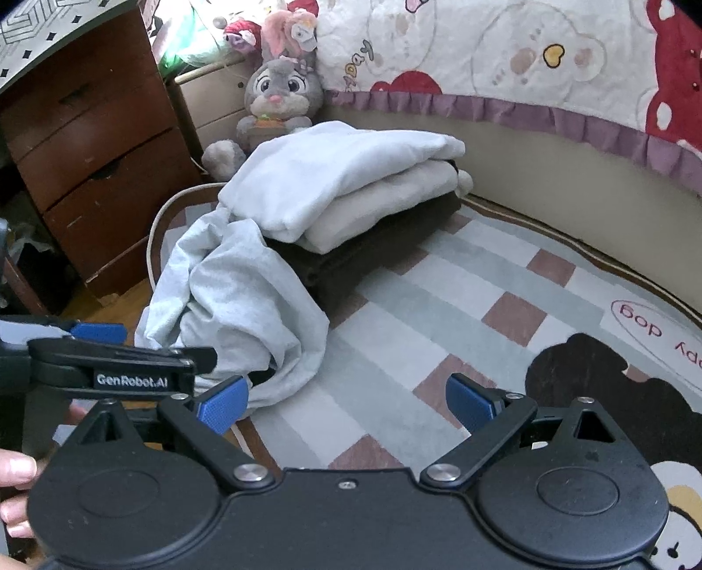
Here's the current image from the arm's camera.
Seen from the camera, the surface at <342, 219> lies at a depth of 37 cm.
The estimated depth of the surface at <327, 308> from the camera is 43 cm.
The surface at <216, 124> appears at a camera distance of 77 cm.
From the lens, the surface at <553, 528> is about 4 cm away.
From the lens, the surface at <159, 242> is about 61 cm away.
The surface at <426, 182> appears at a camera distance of 42 cm.
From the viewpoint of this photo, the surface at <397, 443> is 31 cm away.
